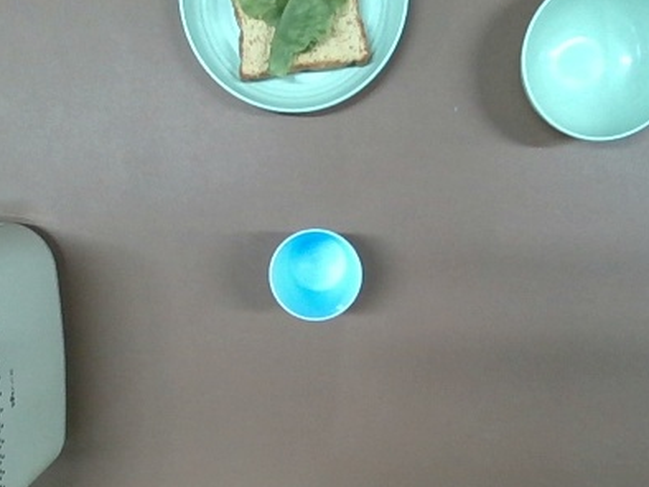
Kindly provide the distance between the surface at 158,374 and the surface at 256,283. Report lengths in cm.
13.5 cm
Kindly provide the distance between the surface at 409,476 and the surface at 608,137. Report lengths in cm.
36.9 cm
Kindly provide the distance between the surface at 35,158 and the surface at 37,166. Report lengths in cm.
0.8 cm
Has the surface at 409,476 got more than 150 cm of space between it and the camera? (Y/N)
N
